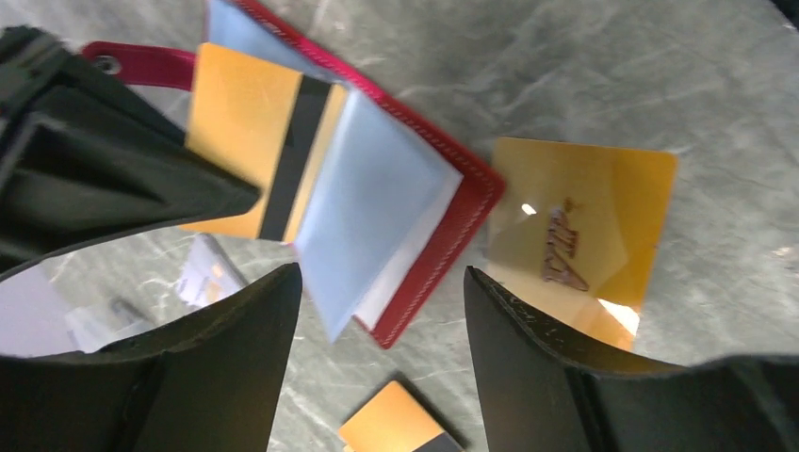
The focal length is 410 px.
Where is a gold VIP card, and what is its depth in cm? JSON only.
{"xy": [578, 216], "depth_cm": 13.3}
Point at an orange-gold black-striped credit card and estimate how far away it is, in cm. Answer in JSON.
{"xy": [392, 426], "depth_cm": 22.6}
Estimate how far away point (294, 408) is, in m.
0.298
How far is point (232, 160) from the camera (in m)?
0.166
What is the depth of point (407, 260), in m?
0.167
